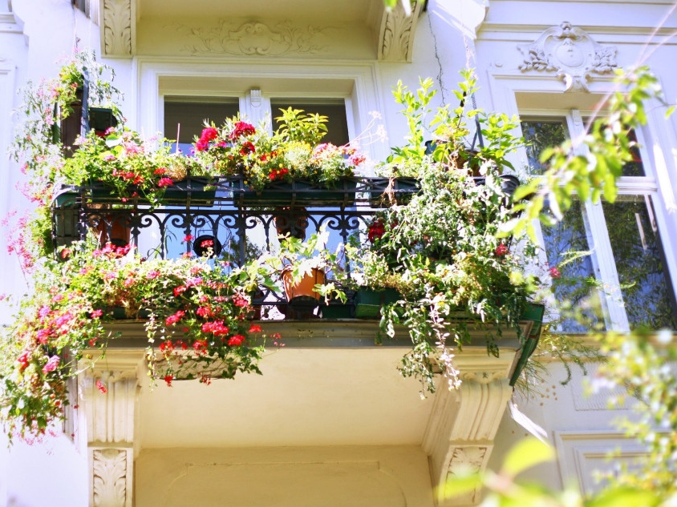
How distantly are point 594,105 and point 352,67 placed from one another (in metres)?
1.86

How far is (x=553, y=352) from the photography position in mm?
6591

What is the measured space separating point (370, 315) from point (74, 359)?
150cm

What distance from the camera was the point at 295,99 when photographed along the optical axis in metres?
8.09

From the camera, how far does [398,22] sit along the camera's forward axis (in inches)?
312

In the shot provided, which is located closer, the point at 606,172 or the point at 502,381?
the point at 606,172

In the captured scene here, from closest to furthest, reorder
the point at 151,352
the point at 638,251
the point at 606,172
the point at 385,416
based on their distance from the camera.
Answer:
the point at 606,172 < the point at 151,352 < the point at 385,416 < the point at 638,251

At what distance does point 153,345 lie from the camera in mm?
5448

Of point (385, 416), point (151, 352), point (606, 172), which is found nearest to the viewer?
point (606, 172)

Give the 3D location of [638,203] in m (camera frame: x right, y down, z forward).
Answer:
(2.11, -0.35, 7.96)

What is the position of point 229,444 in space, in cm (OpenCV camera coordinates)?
(-61, 108, 628)

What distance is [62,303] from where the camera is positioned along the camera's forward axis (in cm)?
544

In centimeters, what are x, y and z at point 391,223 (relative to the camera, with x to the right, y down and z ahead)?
(28, -16, 604)

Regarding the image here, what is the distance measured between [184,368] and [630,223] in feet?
12.2

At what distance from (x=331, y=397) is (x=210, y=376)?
2.76ft

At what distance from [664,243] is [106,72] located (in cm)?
400

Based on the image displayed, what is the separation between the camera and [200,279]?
5485 mm

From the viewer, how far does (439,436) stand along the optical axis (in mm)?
6227

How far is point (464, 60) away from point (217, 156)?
2.69m

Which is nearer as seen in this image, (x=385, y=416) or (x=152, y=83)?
(x=385, y=416)

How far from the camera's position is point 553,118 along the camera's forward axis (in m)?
8.41

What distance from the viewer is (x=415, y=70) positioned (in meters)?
8.03

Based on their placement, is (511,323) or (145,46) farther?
(145,46)
